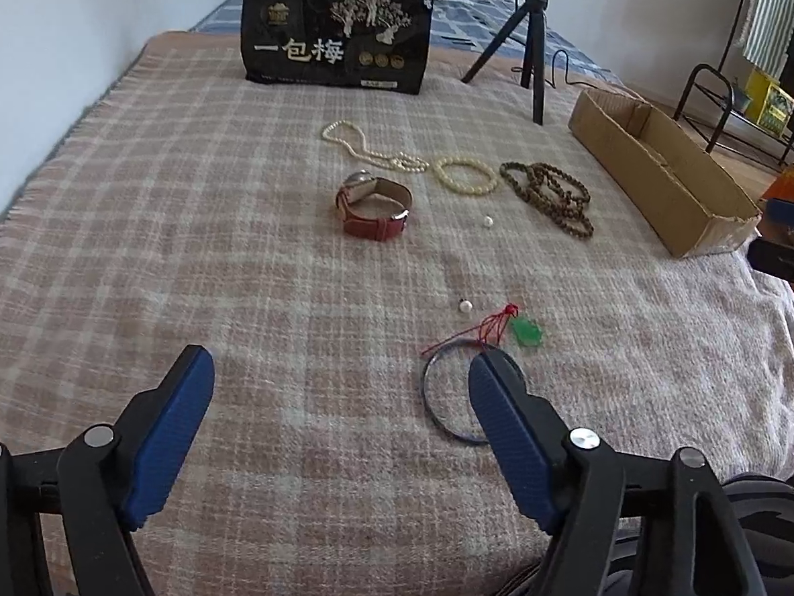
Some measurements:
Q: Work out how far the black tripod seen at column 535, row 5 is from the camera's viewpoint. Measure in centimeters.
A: Roughly 44.1 cm from the viewpoint.
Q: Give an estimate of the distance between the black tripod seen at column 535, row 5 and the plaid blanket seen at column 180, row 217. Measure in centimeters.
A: Roughly 50.8 cm.
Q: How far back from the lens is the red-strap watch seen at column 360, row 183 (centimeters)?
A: I'd say 33.0 cm.
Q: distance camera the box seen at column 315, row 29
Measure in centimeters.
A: Somewhere near 46.2 cm.
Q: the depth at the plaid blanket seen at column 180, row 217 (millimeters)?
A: 317 mm.
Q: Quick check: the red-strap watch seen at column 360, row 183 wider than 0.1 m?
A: No.
